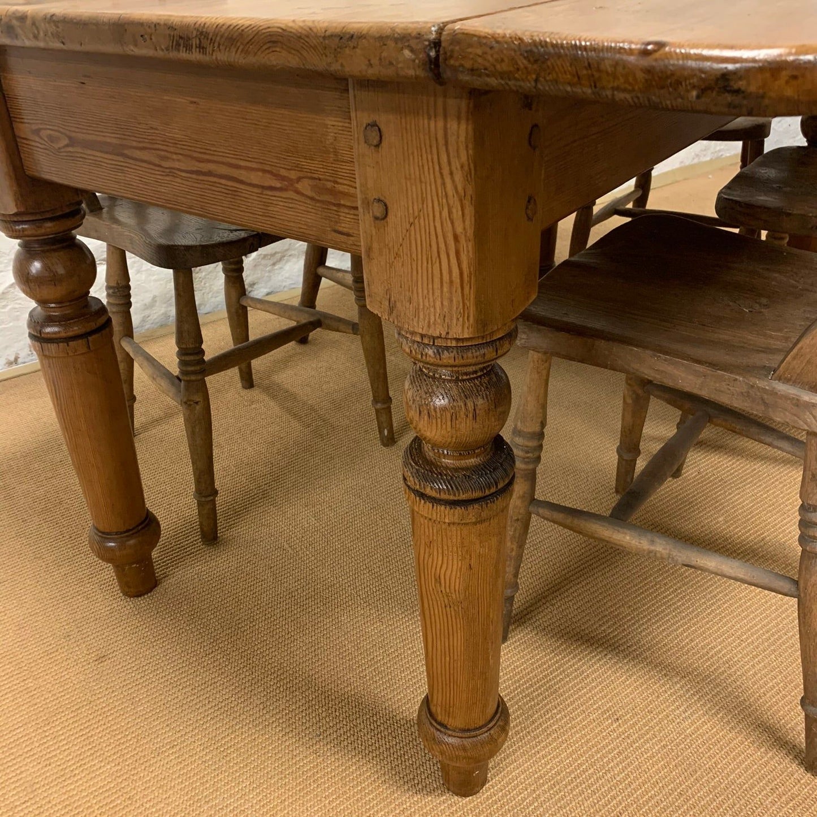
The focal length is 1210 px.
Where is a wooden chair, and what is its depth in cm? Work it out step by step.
Location: (194, 365)
Opposite edges: (86, 206), (389, 444)
Span in the image = sqrt((389 - 86)^2 + (444 - 206)^2) = 385 px
Physical span: about 59.4 cm
Depth = focal length * physical span / span in the image = 1210 * 59.4 / 385 = 186.7 cm
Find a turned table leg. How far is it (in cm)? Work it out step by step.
Location: (458, 547)
Opposite edges: (458, 345), (465, 792)
Span in the image = sqrt((465 - 458)^2 + (792 - 345)^2) = 447 px
Physical span: about 48.1 cm
Depth = focal length * physical span / span in the image = 1210 * 48.1 / 447 = 130.2 cm
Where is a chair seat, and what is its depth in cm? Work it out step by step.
Location: (167, 234)
Opposite edges: (84, 221), (279, 240)
Span in the image = sqrt((279 - 84)^2 + (240 - 221)^2) = 196 px
Physical span: about 28.6 cm
Depth = focal length * physical span / span in the image = 1210 * 28.6 / 196 = 176.6 cm
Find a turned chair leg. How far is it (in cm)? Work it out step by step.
Location: (524, 472)
Opposite edges: (502, 642), (539, 352)
Span in the image = sqrt((539 - 502)^2 + (642 - 352)^2) = 292 px
Physical span: about 38.2 cm
Depth = focal length * physical span / span in the image = 1210 * 38.2 / 292 = 158.3 cm
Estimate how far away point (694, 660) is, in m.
1.660
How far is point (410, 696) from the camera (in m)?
1.623
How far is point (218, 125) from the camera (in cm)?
124.5
